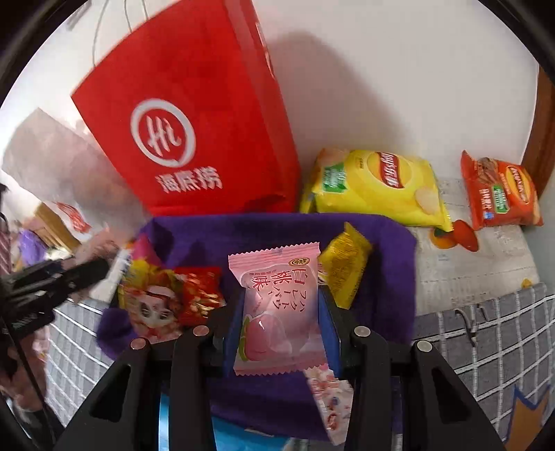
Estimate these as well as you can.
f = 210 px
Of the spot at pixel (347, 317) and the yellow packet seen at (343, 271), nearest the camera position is the spot at pixel (347, 317).
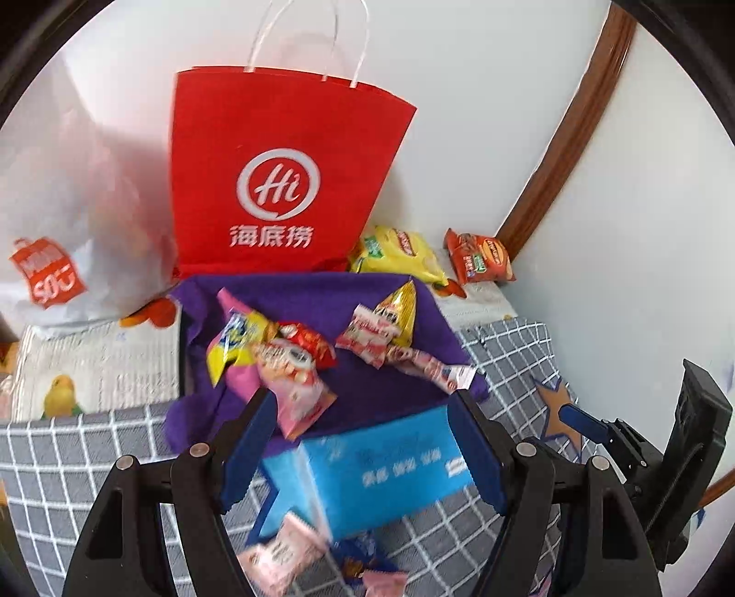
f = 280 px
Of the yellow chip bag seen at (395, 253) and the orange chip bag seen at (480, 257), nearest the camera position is the yellow chip bag.
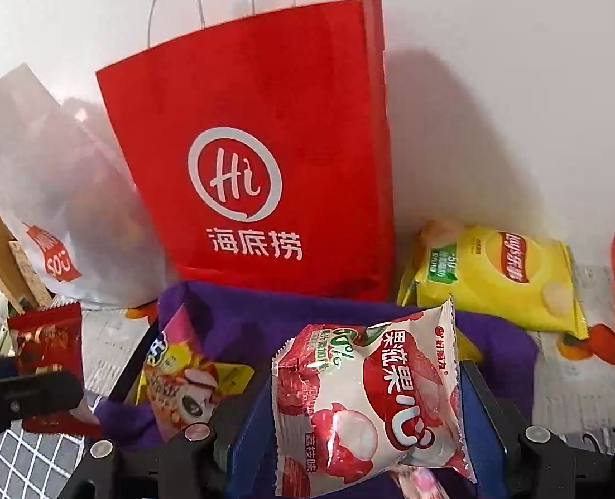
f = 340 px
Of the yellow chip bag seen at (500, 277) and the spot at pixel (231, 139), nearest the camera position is the spot at pixel (231, 139).
